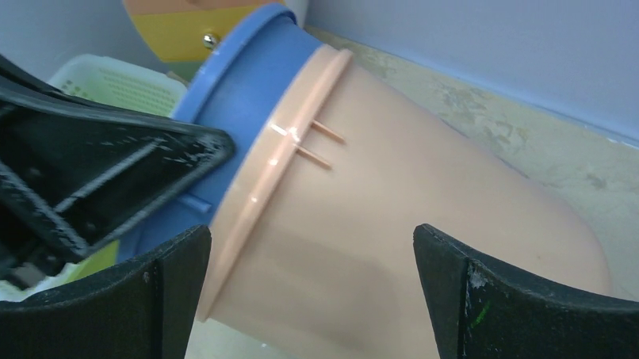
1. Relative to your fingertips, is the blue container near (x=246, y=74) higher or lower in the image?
higher
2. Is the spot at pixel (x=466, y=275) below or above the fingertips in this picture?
below
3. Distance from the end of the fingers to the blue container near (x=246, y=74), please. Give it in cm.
9.0
